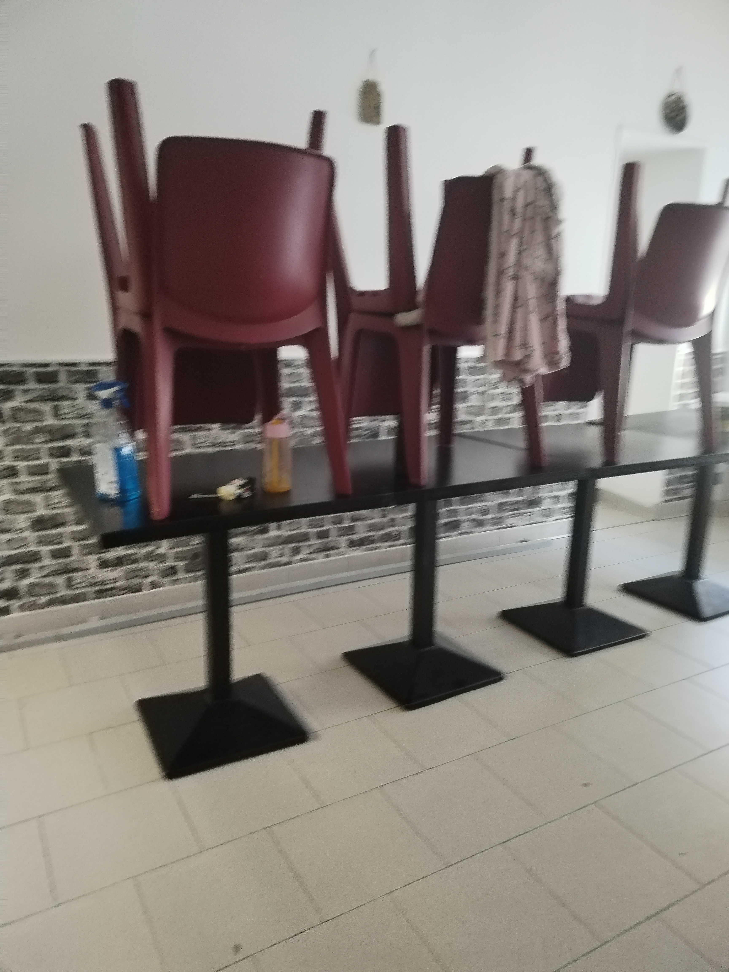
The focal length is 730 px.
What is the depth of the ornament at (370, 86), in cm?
286.2
